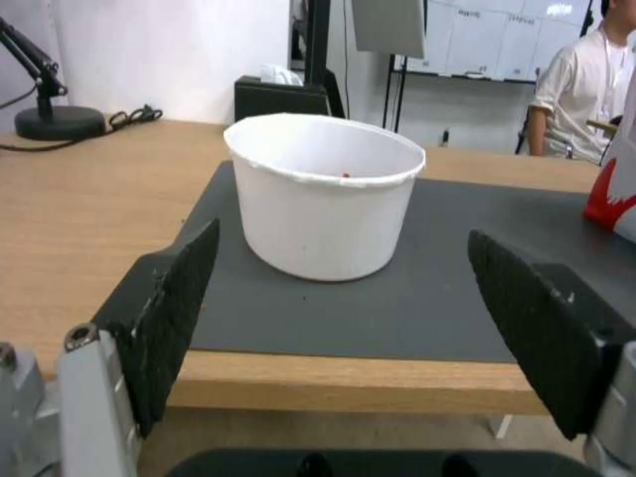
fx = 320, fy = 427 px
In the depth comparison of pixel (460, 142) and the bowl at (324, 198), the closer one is the bowl at (324, 198).
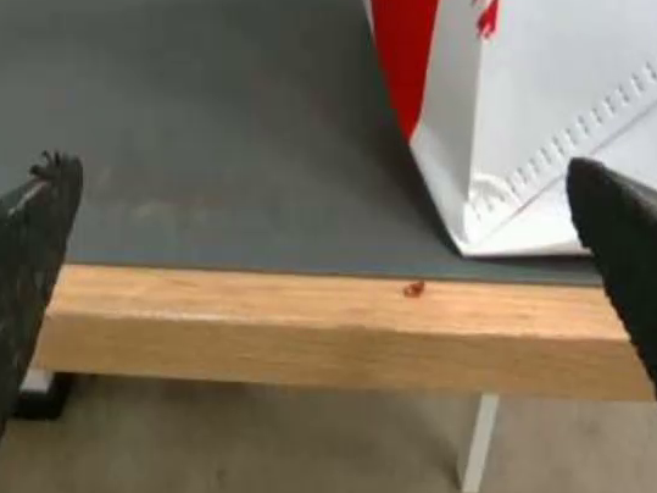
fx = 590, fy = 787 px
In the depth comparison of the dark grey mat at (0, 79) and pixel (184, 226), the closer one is pixel (184, 226).
